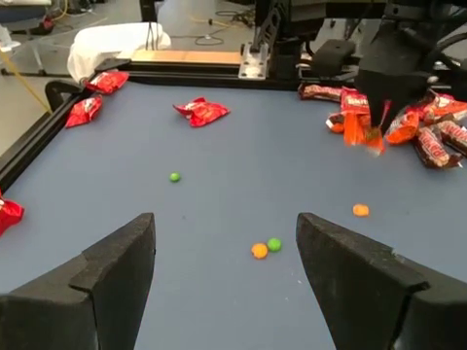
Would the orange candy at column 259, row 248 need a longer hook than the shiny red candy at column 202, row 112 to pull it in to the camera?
no
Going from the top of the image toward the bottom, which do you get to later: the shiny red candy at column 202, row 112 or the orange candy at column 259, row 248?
the orange candy
